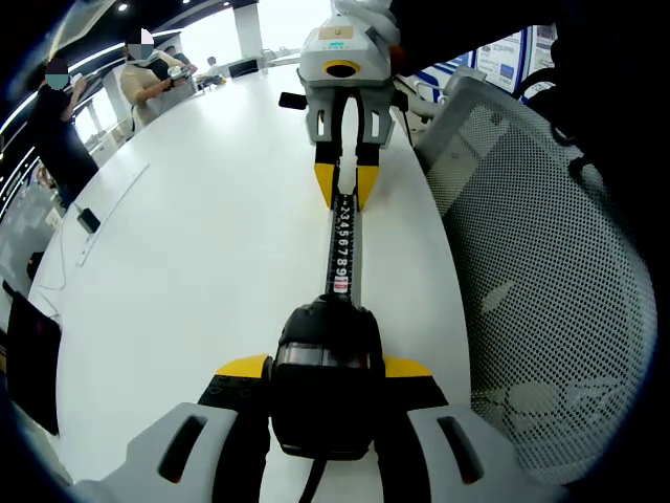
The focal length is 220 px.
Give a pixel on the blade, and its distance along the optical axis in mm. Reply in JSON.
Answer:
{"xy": [342, 245], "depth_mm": 201}

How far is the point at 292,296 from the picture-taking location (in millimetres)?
178

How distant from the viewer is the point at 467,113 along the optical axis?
0.209m

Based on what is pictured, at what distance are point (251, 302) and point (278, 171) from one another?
18.6 centimetres

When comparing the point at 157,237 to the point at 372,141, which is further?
the point at 157,237

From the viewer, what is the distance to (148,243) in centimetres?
22.1

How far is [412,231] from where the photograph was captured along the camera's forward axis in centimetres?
21.2

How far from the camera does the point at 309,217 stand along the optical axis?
0.228 meters

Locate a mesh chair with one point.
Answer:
(545,294)

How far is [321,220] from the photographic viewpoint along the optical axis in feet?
0.735

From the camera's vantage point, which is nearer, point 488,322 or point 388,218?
point 488,322

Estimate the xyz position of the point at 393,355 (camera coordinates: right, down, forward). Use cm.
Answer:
(4.5, 7.4, 14.6)

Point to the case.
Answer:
(327, 371)

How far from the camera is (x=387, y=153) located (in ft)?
0.983

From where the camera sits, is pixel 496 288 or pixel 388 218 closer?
pixel 496 288

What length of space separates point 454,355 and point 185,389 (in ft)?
0.719

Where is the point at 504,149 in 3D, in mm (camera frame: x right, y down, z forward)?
(191, -116, 167)

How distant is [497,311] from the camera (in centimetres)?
15.4

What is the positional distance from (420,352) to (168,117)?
4.007ft

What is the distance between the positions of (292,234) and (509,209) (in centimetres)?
22.1
